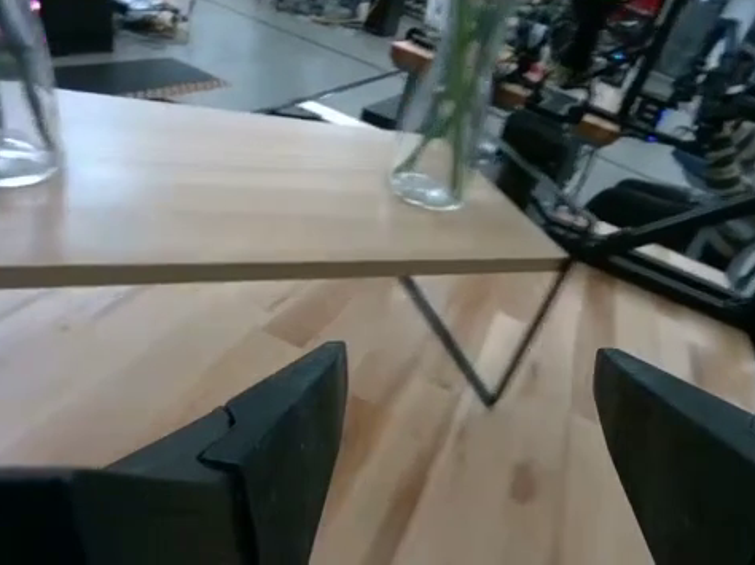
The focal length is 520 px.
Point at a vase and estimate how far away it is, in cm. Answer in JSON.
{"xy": [448, 105], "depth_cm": 32.5}
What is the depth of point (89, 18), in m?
2.80
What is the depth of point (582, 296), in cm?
63.1
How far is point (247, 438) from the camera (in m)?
0.07
